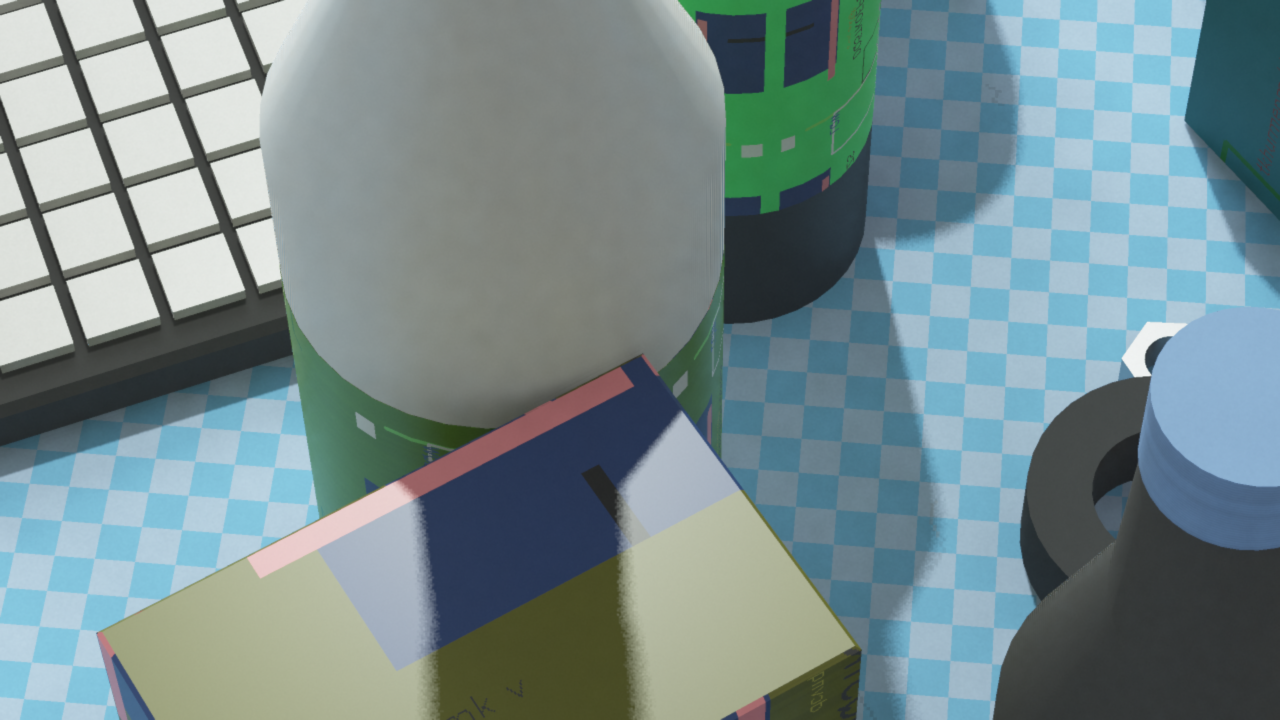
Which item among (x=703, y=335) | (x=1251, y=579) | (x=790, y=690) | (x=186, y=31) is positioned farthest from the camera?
(x=186, y=31)

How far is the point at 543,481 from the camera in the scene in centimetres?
58.8

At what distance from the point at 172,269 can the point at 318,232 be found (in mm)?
212

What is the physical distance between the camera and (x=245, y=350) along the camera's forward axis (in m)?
0.786

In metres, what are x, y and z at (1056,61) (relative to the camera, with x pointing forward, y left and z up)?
(0.839, -0.095, 0.068)

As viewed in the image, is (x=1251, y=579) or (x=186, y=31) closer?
(x=1251, y=579)

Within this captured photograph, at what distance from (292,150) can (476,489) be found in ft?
0.201

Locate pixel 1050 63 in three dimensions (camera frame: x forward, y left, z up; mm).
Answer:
(839, -94, 68)

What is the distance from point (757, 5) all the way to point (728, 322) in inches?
4.26

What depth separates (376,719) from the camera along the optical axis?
1.851 feet

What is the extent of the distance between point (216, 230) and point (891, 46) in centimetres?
16.2

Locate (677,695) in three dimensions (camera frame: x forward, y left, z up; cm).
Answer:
(56.6, -0.6, -5.2)

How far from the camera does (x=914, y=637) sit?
0.756m

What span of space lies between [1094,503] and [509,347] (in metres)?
0.220

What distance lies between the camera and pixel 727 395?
789mm

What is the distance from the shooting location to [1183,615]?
1.759 ft

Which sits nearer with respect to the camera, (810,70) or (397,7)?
(397,7)

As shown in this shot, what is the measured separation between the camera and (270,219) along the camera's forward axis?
2.609ft

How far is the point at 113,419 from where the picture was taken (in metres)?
0.787

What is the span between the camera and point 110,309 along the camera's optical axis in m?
0.783

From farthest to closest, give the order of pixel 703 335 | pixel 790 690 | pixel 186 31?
pixel 186 31 → pixel 703 335 → pixel 790 690

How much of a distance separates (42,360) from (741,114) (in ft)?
0.527
